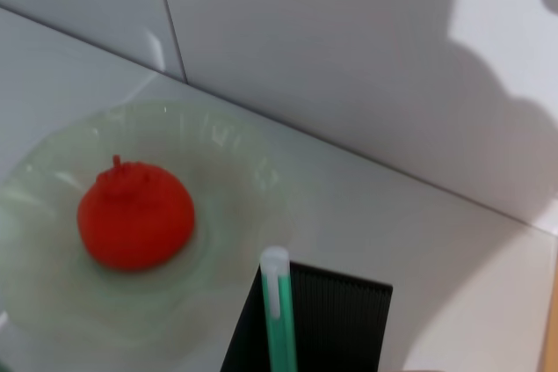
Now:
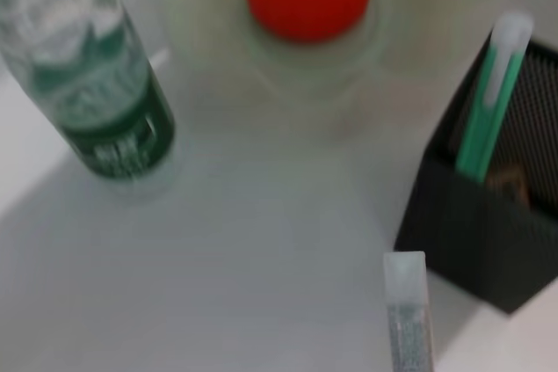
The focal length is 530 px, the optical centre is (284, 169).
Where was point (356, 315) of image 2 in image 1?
out of view
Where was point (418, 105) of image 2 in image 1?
hidden
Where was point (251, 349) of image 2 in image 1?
out of view
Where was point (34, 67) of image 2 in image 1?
out of view
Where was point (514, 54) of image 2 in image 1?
[280, 278]
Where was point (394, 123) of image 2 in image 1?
[232, 328]
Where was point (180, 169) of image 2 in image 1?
out of view
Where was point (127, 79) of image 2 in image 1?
out of view
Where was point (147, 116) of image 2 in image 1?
out of view
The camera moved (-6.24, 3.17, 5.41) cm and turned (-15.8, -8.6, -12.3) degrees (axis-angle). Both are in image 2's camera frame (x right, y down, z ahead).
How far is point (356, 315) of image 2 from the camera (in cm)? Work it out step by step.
Same point in image 1: out of view, so can't triangulate
Depth by eye ≈ 29.4 cm
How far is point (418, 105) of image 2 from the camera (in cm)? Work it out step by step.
Same point in image 1: hidden, so can't triangulate
Depth by eye ≈ 35.3 cm
